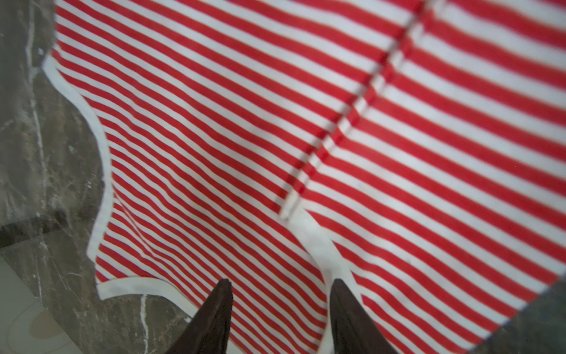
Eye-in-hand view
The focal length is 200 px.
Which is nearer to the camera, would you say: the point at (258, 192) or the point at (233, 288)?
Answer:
The point at (258, 192)
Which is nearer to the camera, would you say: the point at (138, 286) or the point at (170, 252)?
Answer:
The point at (170, 252)
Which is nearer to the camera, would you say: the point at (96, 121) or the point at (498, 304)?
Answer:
The point at (498, 304)
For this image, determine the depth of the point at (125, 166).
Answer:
16.5 centimetres
